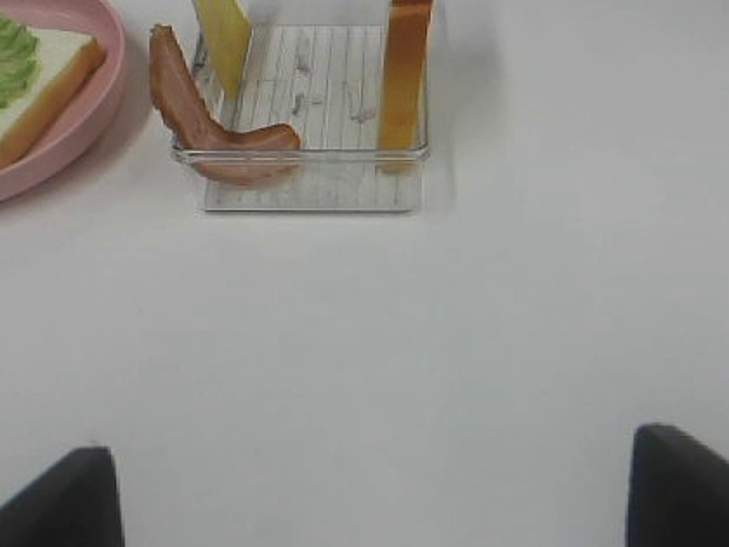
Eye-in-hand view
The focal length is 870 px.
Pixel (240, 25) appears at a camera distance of 56 centimetres.
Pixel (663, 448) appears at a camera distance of 11 centimetres.
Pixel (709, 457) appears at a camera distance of 11 centimetres.
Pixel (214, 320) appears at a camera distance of 43 centimetres.
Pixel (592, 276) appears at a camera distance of 44 centimetres.
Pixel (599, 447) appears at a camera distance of 38 centimetres.
